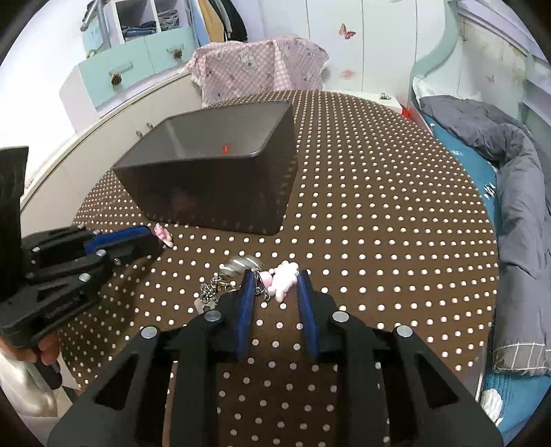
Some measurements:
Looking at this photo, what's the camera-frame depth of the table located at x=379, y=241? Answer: 13.9 cm
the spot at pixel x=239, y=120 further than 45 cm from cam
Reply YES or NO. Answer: NO
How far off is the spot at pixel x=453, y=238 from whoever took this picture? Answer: 12.7 cm
